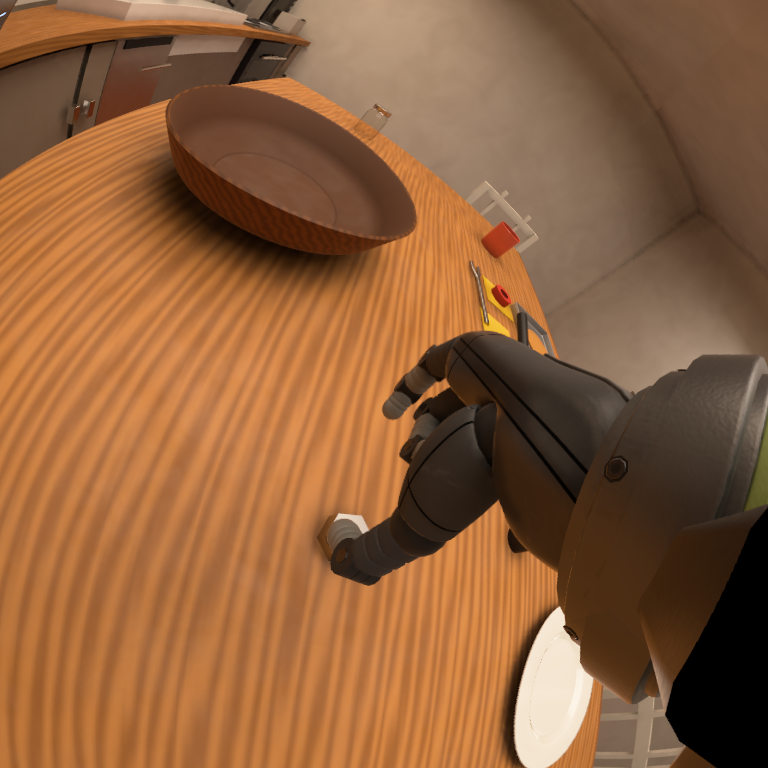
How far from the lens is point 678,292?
251.3cm

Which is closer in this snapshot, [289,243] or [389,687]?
[389,687]

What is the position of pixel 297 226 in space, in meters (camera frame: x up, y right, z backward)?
(0.147, -0.081, -0.280)

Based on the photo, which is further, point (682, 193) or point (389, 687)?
point (682, 193)

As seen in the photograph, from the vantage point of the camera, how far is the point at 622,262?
3.275m

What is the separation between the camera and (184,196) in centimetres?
30.1

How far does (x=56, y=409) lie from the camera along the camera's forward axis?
0.494 ft

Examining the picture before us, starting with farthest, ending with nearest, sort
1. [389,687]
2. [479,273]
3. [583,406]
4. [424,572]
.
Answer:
[479,273] > [424,572] > [389,687] > [583,406]

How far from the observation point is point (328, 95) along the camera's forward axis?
226.8cm

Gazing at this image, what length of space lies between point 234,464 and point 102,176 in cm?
36.7

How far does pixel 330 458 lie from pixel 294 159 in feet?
1.609

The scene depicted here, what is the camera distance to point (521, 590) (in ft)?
1.171

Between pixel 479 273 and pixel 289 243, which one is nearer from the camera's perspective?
pixel 289 243

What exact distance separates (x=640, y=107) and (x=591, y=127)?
669 millimetres

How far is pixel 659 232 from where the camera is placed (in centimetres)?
280.2

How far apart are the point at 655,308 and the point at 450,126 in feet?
9.380

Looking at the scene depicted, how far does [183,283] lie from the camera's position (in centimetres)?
26.2

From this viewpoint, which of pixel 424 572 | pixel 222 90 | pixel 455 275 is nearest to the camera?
pixel 424 572

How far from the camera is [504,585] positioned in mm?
343

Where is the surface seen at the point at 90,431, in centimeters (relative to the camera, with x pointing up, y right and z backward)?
(-3.3, -20.1, -16.4)

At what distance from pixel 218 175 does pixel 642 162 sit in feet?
13.645

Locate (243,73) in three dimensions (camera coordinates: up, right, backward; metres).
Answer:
(2.125, -0.961, -1.423)

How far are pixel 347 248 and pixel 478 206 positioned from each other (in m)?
3.432
